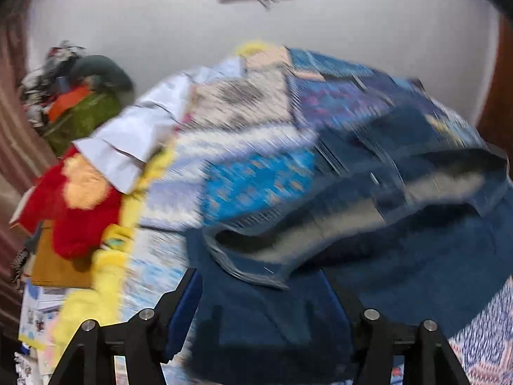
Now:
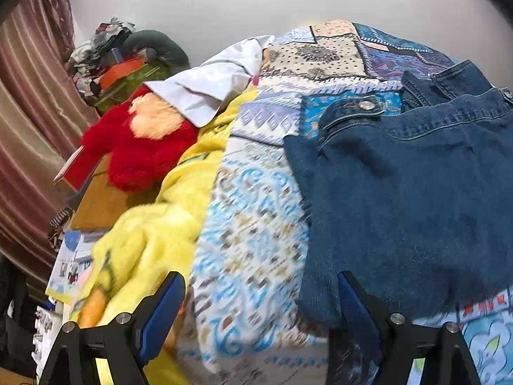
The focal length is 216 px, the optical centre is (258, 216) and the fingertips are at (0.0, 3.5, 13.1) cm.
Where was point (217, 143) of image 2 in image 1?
[128, 233]
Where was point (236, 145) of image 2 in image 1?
[142, 238]
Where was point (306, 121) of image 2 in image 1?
[209, 200]
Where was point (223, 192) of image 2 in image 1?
[127, 296]
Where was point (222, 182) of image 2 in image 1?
[127, 285]
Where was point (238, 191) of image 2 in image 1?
[140, 294]
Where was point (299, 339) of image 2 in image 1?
out of view
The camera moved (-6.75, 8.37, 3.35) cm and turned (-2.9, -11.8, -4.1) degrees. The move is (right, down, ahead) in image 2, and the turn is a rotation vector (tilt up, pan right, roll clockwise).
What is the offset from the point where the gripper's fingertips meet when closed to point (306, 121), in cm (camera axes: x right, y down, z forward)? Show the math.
Match in image 1: (209, 200)
Lens distortion: too large to triangulate
Depth: about 25.5 cm
Right of the camera: about 6.2 cm
Down from the camera: about -12.4 cm
Offset = (right, down, depth) - fingertips = (6.2, -12.4, 25.5) - (0.0, 3.5, 13.1) = (6.2, -15.9, 12.4) cm
Would closing now pinch that exact spot? no
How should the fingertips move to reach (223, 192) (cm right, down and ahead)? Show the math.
Match in image 1: (127, 296)
Lens distortion: too large to triangulate
Depth: about 17.3 cm
Right of the camera = (x - centre x) * depth / focal length = (223 - 258) * 17.3 / 216 = -2.8 cm
Down from the camera = (y - centre y) * depth / focal length = (192 - 216) * 17.3 / 216 = -1.9 cm
Offset = (right, down, depth) - fingertips = (-2.8, -1.9, 17.3) - (0.0, 3.5, 13.1) = (-2.8, -5.4, 4.2) cm
Would closing now pinch that exact spot? no
